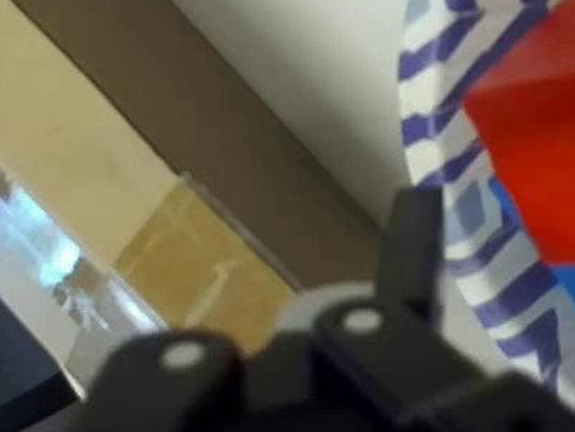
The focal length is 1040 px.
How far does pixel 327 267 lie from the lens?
24.4 cm

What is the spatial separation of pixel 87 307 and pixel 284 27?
9.0 centimetres

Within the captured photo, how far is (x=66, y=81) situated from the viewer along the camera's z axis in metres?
0.235

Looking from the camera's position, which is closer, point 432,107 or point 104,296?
point 432,107

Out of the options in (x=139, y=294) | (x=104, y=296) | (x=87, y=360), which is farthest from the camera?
(x=87, y=360)

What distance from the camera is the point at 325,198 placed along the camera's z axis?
0.898 feet

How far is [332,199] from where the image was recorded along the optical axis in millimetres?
277

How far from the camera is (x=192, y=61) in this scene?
0.276 meters

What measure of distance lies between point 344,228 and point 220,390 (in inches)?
6.34

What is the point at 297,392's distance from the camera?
0.385 ft

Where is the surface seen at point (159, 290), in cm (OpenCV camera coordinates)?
(-2.8, 1.7, 25.2)

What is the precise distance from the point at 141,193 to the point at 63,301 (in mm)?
78

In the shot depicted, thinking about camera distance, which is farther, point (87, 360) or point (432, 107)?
point (87, 360)

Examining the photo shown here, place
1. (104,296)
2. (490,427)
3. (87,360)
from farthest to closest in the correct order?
1. (87,360)
2. (104,296)
3. (490,427)

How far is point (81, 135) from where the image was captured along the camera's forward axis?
0.790ft

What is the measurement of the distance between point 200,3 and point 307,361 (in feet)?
0.608

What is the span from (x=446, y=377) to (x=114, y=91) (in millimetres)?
146

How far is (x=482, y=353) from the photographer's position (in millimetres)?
288

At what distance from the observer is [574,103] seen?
12.7cm

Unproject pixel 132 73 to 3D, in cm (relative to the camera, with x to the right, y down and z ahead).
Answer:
(-3.5, -3.3, 24.8)

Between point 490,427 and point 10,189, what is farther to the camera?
point 10,189

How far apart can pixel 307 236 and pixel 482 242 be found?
2.69 inches

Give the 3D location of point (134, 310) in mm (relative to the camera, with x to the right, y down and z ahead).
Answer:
(-35, 22, 266)
